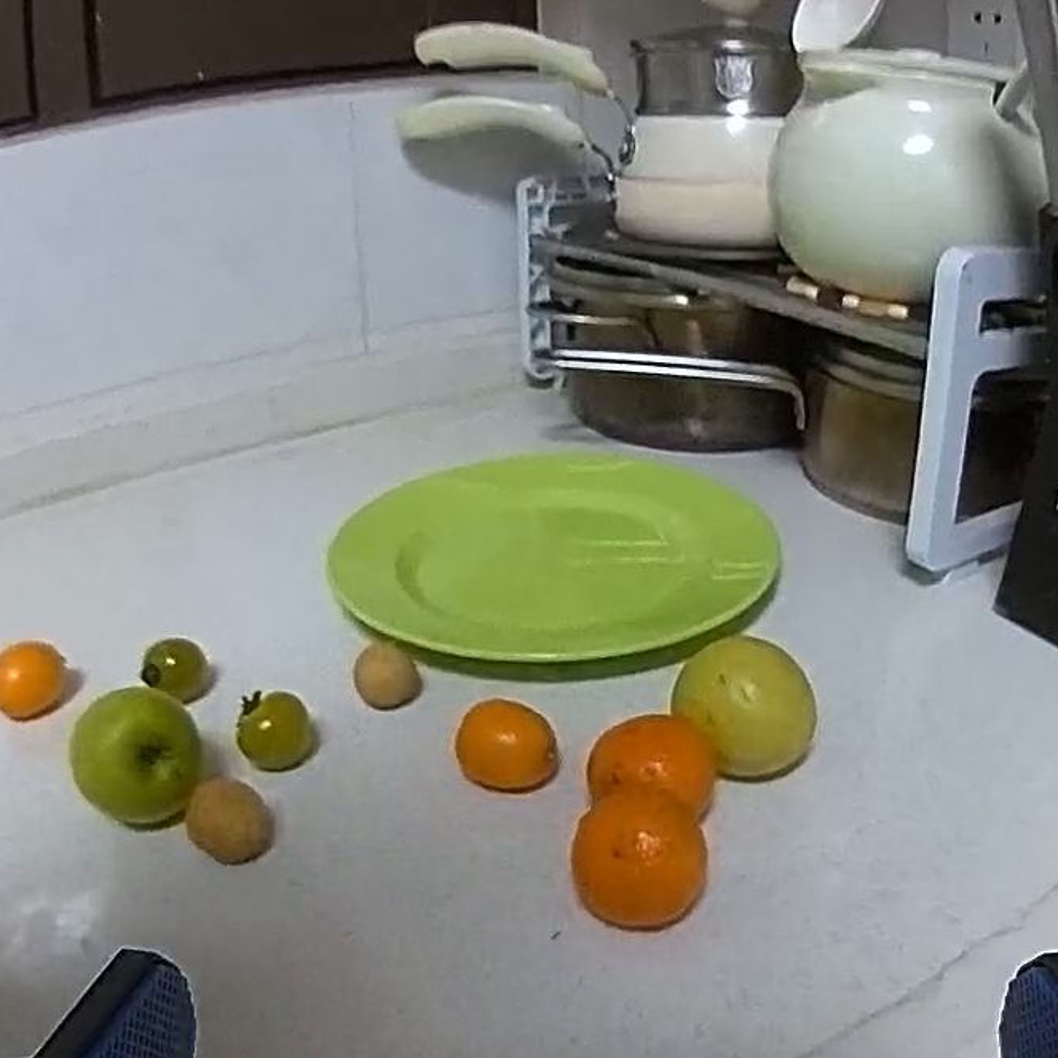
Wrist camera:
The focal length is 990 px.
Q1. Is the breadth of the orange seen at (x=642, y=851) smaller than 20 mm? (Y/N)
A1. N

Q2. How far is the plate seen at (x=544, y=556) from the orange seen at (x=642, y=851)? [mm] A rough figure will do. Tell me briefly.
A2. That's roughly 249 mm.

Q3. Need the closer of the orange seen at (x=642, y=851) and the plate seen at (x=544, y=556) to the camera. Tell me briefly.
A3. The orange is closer to the camera.

